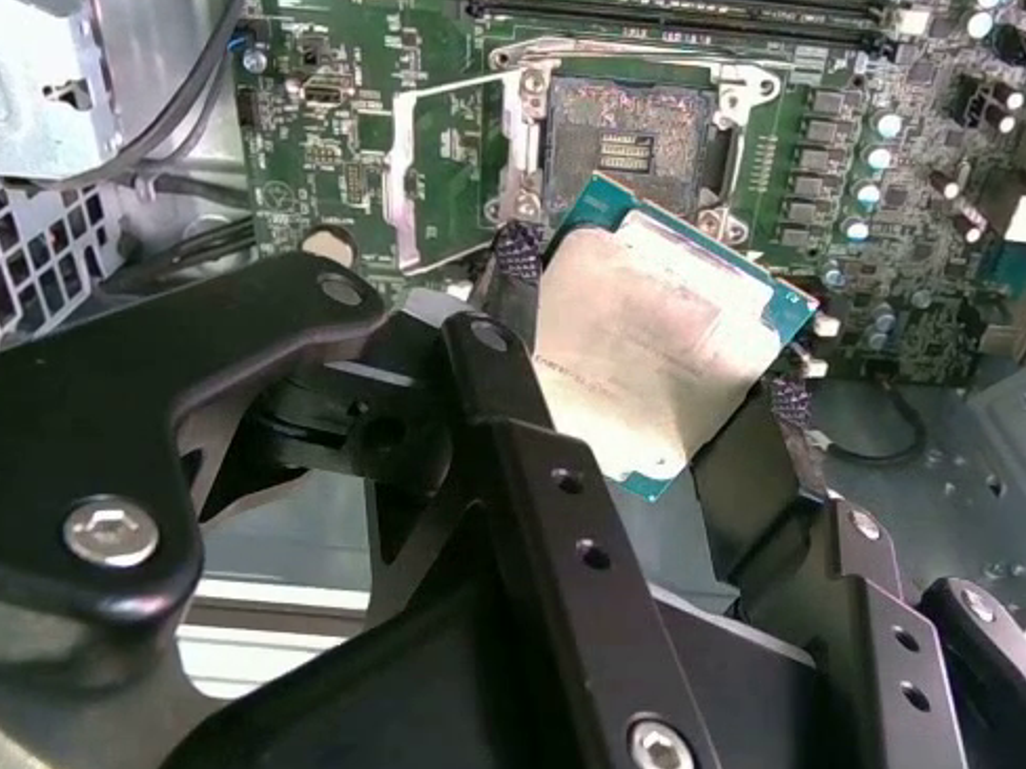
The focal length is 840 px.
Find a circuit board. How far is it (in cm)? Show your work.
Pixel: (457, 61)
Edges: (247, 144), (1012, 144)
Size in pixels = 1012 - 247 = 765 px
Real size ≈ 28.3 cm
Distance = focal length × real size / size in pixels = 840 × 28.3 / 765 = 31.1 cm
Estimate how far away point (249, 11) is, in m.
0.284
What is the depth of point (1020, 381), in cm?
30.0
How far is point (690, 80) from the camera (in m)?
0.292
